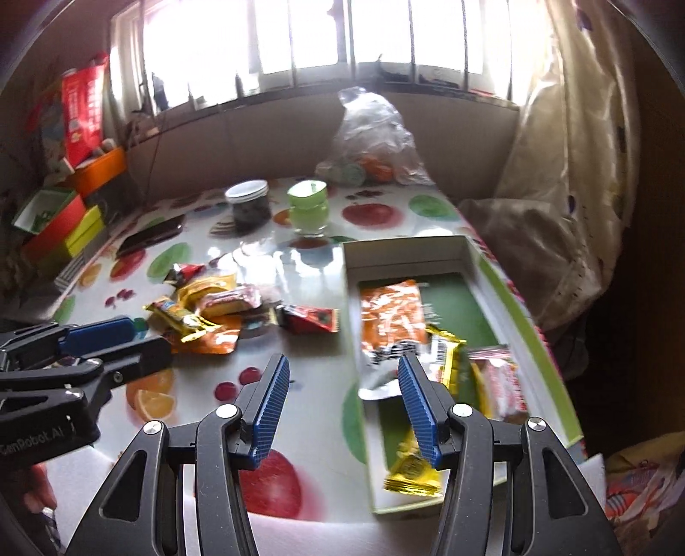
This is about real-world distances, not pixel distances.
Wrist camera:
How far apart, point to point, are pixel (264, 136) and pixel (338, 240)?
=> around 40.9 cm
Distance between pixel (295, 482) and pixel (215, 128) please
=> around 72.0 cm
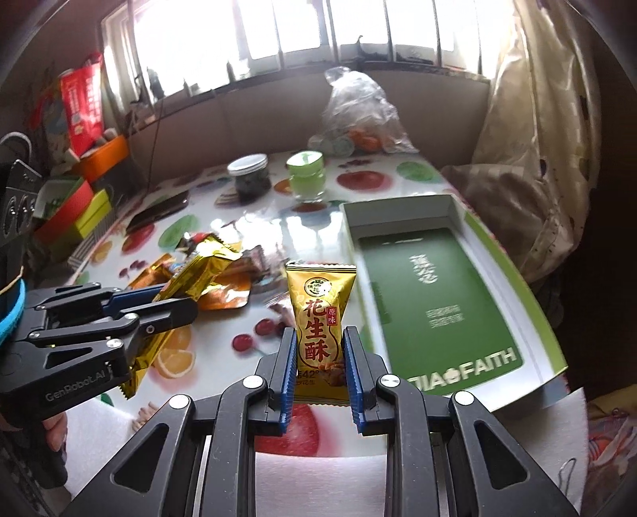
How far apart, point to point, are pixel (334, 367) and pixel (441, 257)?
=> around 19.4 cm
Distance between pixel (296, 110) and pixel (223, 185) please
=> around 27.7 cm
